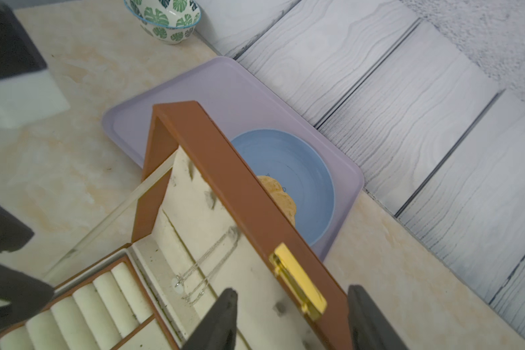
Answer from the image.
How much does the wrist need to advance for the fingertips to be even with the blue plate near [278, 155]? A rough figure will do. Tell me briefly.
About 11 inches along the axis.
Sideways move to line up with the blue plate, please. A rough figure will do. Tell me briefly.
1 inch left, approximately.
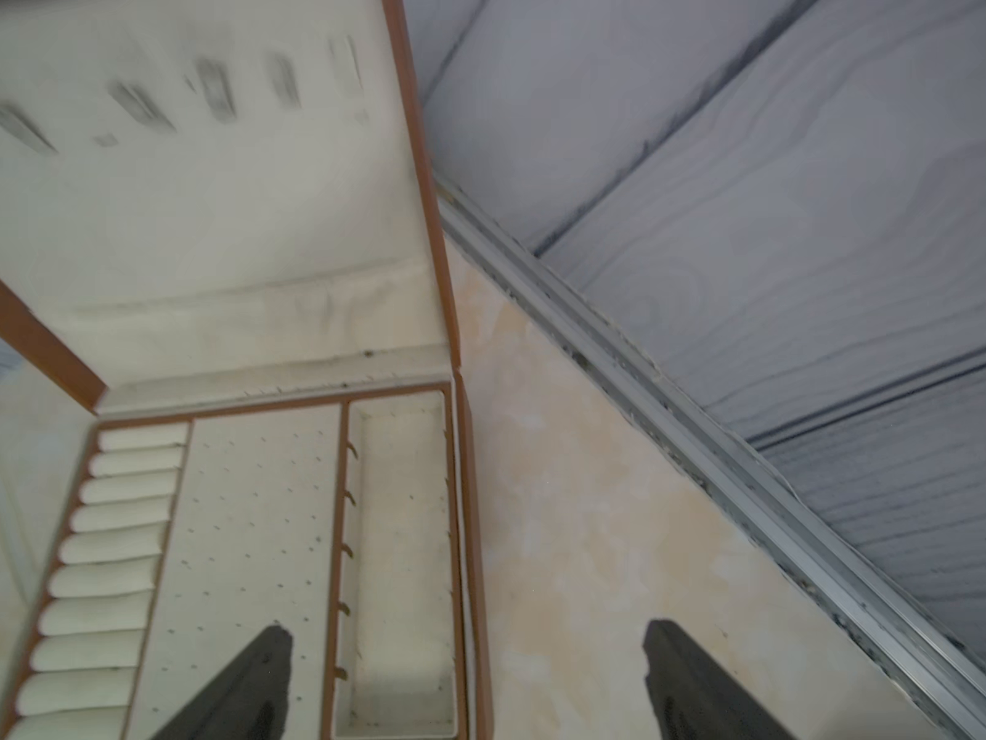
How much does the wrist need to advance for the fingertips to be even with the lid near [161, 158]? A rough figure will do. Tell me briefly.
About 5 inches along the axis.
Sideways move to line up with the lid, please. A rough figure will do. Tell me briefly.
5 inches left, approximately.
